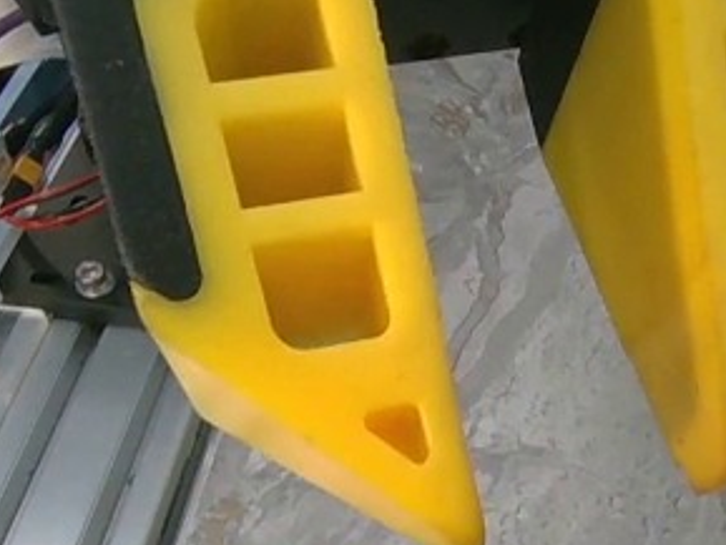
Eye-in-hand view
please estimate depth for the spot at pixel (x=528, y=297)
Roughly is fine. 36 cm
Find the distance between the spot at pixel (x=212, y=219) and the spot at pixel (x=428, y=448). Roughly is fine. 3 cm
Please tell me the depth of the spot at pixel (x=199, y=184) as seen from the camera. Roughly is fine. 9 cm
